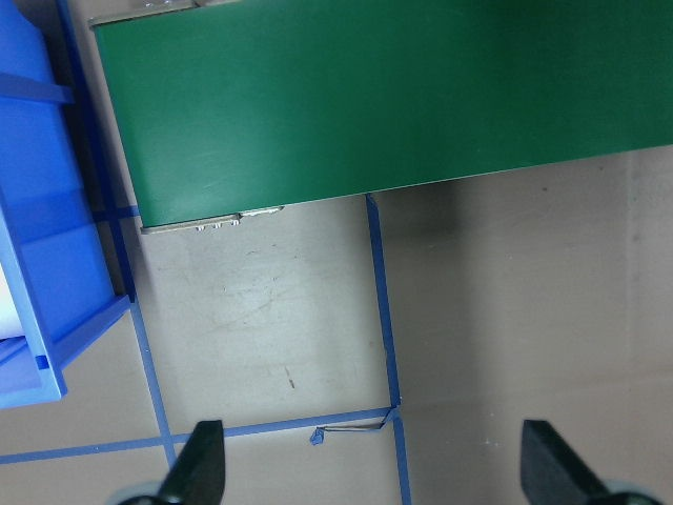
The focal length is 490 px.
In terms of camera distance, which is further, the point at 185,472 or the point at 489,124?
the point at 489,124

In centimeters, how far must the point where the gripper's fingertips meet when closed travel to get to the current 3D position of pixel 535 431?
4.9

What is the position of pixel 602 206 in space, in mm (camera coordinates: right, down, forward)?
(245, -45, 454)

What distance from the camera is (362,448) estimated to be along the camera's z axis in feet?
1.672

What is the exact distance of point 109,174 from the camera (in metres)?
0.443

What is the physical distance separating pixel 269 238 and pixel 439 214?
16.0 cm

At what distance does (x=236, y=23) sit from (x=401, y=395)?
1.208ft

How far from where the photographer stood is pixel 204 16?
0.351 meters

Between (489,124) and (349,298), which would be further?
(349,298)

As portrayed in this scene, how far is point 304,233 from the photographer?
458mm

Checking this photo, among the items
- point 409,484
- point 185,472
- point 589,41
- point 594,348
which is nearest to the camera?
point 185,472

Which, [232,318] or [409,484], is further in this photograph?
[409,484]

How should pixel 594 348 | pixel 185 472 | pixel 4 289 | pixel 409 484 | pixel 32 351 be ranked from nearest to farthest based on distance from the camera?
pixel 185 472, pixel 32 351, pixel 4 289, pixel 594 348, pixel 409 484

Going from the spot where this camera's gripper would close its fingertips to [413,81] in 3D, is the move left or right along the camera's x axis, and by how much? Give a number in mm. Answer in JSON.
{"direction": "right", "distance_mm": 43}

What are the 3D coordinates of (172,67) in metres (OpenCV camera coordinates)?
(-0.123, -0.138, 0.359)

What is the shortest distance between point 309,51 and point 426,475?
0.431m

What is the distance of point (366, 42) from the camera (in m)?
0.357

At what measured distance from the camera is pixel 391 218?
1.494 ft

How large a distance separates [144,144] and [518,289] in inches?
14.08

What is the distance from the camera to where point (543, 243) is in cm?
46.2

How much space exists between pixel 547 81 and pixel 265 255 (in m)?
0.278

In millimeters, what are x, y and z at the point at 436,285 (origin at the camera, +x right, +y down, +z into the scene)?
(94, 30, 470)

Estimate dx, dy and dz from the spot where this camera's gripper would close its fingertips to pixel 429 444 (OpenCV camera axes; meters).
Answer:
(0.082, 0.141, 0.349)

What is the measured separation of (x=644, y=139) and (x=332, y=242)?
266 millimetres

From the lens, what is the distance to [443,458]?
0.513 metres

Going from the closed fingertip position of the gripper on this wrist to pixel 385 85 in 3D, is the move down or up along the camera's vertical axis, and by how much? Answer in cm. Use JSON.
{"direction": "up", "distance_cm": 18.3}

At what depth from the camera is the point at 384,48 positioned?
14.08 inches
